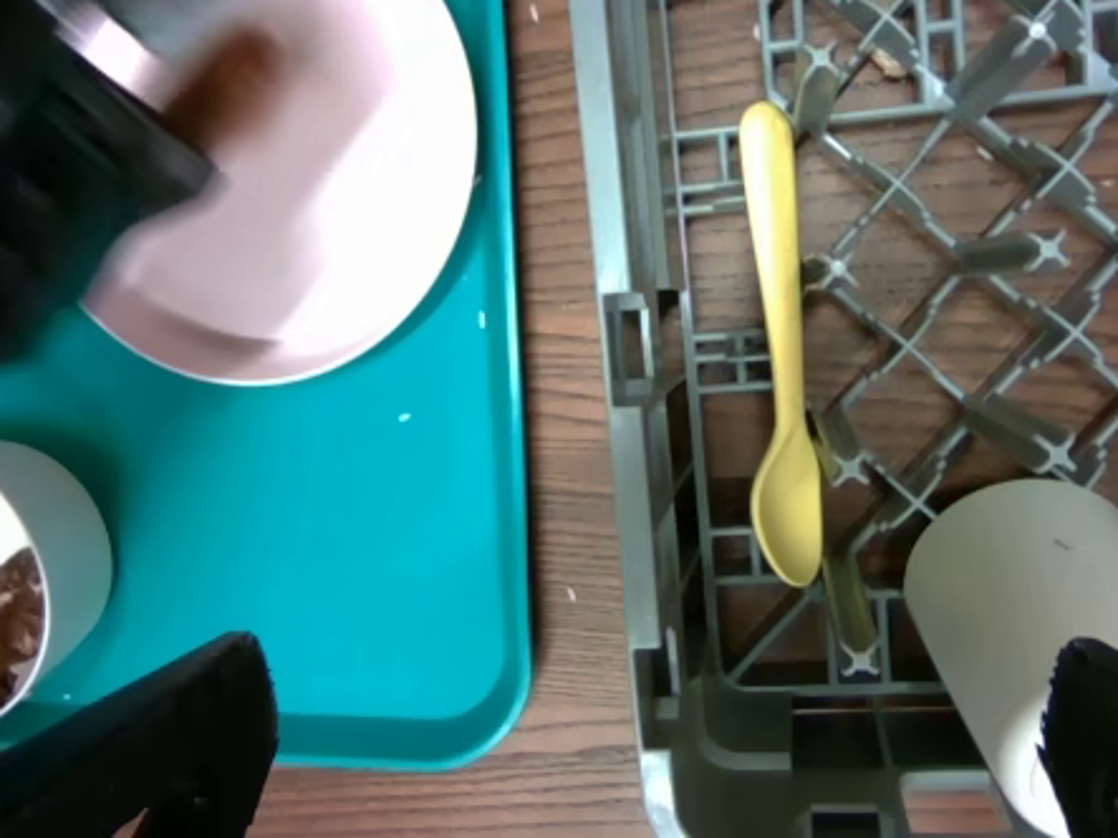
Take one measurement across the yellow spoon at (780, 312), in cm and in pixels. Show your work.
Actual size: about 15.0 cm
Edge pixels: (773, 106), (790, 583)
Apparent size = sqrt((790 - 773)^2 + (583 - 106)^2) = 477 px
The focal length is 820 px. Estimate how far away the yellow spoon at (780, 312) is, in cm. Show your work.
Distance from the camera = focal length * actual size / apparent size = 820 * 15.0 / 477 = 25.8 cm
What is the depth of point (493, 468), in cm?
32.3
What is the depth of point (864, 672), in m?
0.299
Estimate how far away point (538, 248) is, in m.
0.312
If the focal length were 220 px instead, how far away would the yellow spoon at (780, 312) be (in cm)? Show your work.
Distance from the camera = focal length * actual size / apparent size = 220 * 15.0 / 477 = 6.9 cm
